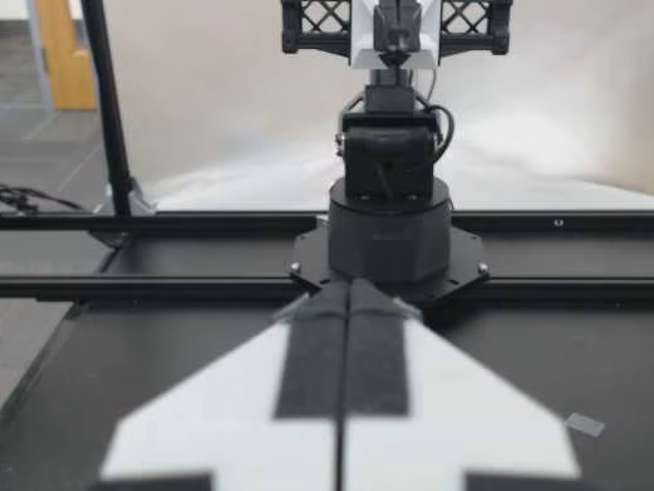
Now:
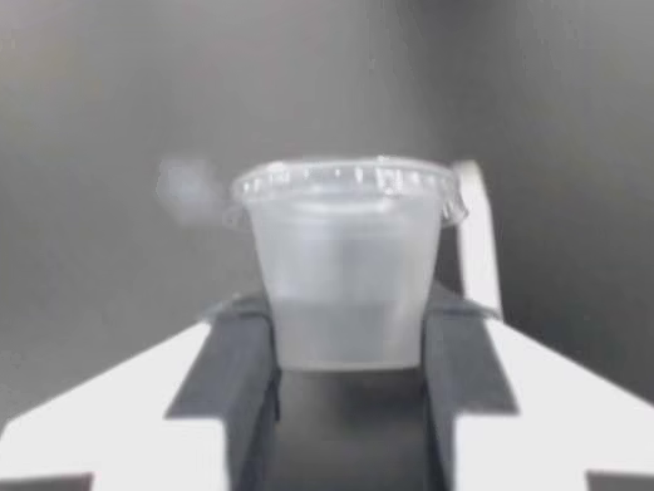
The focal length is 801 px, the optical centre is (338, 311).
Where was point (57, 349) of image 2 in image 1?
out of view
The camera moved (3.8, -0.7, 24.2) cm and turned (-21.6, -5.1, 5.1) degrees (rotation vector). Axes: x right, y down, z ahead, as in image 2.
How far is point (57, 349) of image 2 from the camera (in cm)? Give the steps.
Match in image 1: out of view, so can't triangulate
Depth ≈ 24.8 cm
